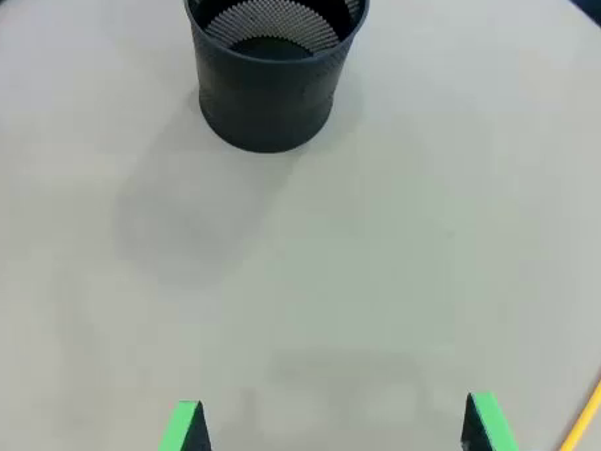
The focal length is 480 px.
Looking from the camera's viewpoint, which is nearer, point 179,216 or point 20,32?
point 179,216

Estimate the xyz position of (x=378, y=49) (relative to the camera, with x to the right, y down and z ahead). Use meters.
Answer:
(0.051, -0.120, 0.311)

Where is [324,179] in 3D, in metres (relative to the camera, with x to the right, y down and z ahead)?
(0.014, -0.027, 0.285)

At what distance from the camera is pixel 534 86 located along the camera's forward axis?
1.048 feet

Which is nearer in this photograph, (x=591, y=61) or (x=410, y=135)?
(x=410, y=135)

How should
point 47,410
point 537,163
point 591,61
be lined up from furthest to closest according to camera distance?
point 591,61 → point 537,163 → point 47,410

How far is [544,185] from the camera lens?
300mm

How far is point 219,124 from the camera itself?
271 mm

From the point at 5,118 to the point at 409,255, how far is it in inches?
10.85

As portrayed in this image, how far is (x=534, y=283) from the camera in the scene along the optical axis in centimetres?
28.3

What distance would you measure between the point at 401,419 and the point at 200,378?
0.116 meters

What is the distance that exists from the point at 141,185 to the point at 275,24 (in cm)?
12.7

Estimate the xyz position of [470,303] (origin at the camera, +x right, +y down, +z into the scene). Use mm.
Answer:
(102, 46, 276)

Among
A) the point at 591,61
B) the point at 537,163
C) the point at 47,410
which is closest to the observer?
the point at 47,410

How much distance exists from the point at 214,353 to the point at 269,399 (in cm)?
4.0

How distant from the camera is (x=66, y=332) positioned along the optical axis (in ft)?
0.819

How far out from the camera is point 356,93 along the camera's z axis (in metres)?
0.301

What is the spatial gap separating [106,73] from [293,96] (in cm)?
14.2

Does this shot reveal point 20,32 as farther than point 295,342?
Yes

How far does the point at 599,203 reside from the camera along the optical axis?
303mm

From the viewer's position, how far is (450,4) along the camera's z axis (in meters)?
0.329

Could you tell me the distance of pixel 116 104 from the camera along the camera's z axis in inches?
11.19

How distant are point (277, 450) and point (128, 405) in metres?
0.088
